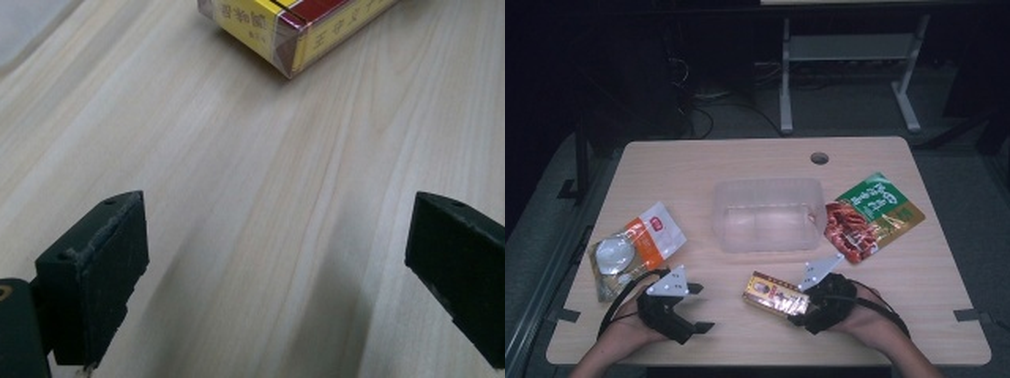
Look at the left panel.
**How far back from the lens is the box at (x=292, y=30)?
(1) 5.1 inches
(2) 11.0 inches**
(1)

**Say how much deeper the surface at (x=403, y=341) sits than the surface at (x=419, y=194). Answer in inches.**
0.9 inches.

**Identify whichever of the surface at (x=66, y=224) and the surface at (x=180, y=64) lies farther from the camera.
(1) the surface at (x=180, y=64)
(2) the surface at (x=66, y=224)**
(1)

